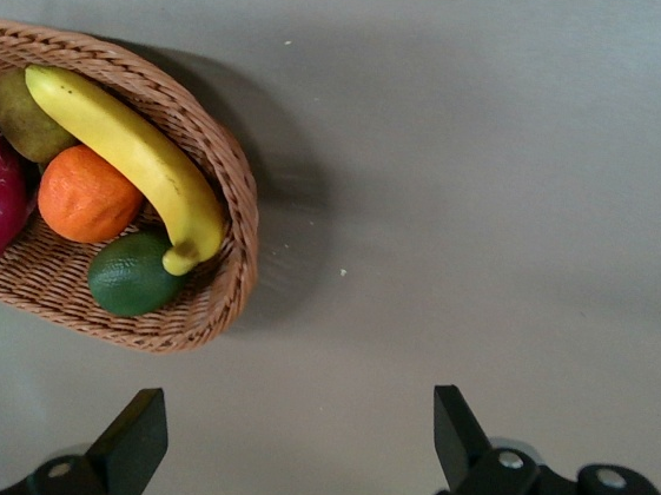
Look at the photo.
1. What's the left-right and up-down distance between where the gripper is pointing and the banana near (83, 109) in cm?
15.7 centimetres to the left, 12.4 centimetres up
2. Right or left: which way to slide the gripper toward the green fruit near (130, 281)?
left
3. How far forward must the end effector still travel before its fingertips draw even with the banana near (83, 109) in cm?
16.4 centimetres
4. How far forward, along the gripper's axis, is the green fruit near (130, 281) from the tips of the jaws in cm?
18.1 centimetres
